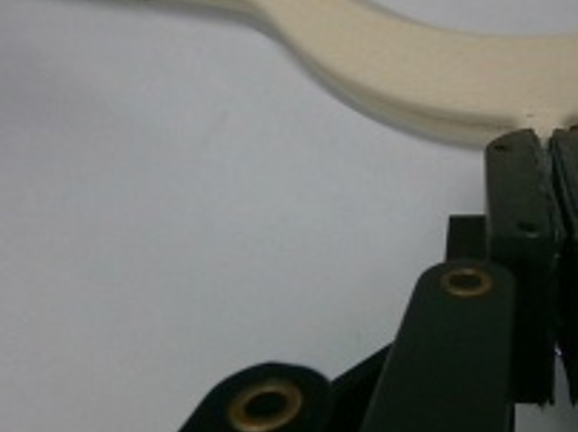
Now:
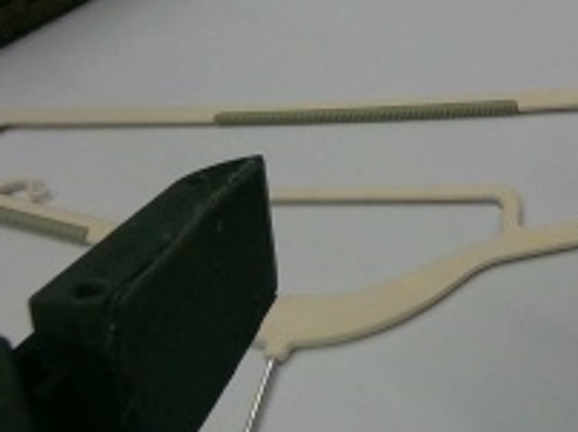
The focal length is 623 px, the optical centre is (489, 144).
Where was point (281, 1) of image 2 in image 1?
out of view
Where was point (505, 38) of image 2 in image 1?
out of view
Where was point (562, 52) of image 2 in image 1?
out of view
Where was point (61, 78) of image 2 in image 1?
out of view
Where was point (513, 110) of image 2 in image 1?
out of view
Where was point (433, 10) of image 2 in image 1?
out of view
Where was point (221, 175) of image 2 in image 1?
on the gripper
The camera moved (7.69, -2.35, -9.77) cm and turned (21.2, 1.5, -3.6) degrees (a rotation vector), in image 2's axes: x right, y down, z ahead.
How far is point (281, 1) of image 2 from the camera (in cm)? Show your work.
Match in image 1: out of view, so can't triangulate
Depth by eye ≈ 37.9 cm
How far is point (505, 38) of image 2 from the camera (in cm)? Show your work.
Match in image 1: out of view, so can't triangulate
Depth by eye ≈ 32.1 cm
